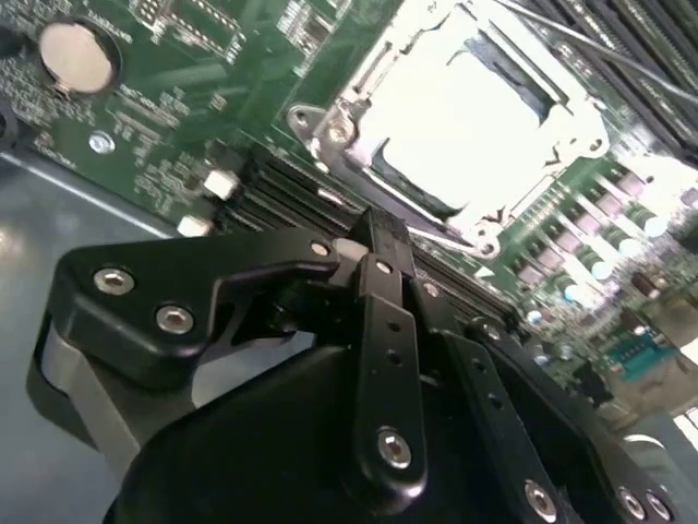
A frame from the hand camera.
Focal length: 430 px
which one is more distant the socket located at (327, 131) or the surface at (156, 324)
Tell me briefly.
The socket located at (327, 131), by depth.

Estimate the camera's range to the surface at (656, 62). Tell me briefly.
Somewhere near 0.146 m.

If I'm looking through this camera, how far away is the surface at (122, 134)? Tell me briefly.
Approximately 0.150 m.

